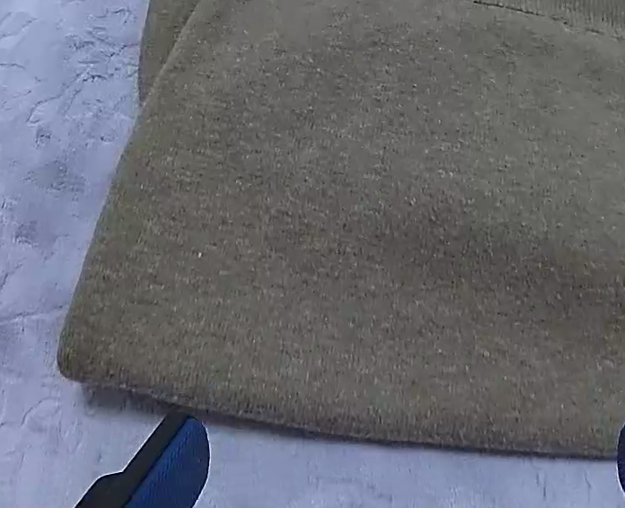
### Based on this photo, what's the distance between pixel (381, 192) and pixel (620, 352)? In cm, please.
11.2 cm

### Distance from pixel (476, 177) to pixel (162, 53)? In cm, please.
14.9 cm

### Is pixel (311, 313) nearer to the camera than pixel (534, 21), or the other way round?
pixel (311, 313)

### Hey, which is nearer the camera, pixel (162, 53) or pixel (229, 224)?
pixel (229, 224)

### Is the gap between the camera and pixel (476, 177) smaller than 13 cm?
no

